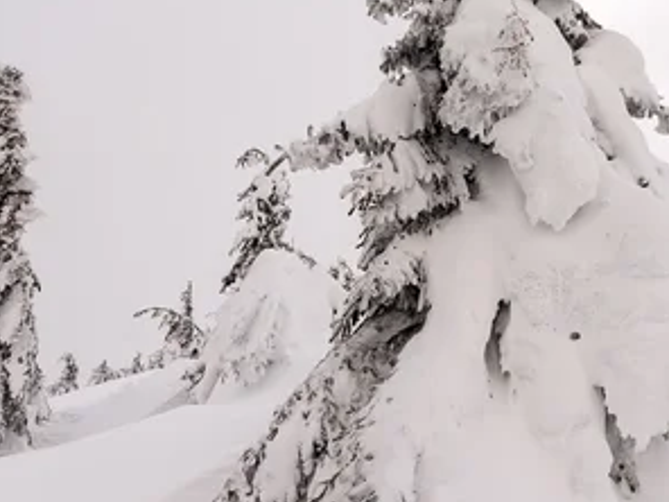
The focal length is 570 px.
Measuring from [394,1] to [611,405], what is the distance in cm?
454

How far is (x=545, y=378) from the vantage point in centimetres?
528

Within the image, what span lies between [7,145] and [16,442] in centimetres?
796

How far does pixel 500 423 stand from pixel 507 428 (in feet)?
0.25

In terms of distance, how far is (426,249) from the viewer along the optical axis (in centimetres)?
610

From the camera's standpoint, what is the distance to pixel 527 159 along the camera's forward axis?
5.34m

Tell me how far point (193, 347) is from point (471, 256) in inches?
1110

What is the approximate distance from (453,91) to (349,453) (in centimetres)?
351

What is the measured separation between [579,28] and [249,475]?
6439 millimetres

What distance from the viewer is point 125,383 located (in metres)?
28.7

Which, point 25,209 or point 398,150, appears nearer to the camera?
point 398,150

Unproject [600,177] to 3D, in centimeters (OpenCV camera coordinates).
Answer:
(270, -73, 538)

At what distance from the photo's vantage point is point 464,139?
21.2 feet

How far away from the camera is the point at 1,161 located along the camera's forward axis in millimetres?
17391

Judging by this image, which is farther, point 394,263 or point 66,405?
point 66,405

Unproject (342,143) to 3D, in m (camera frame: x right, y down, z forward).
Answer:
(0.11, -1.12, 5.98)

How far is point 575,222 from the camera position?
556 cm

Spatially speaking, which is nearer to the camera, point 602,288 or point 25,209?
point 602,288

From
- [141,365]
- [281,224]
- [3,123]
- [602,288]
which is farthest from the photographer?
[141,365]

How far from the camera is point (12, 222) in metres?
17.7

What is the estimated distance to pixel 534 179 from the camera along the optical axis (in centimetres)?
536

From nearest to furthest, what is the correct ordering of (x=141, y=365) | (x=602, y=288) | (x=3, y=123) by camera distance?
(x=602, y=288)
(x=3, y=123)
(x=141, y=365)

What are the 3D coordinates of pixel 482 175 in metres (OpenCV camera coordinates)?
(1.73, -0.87, 6.38)
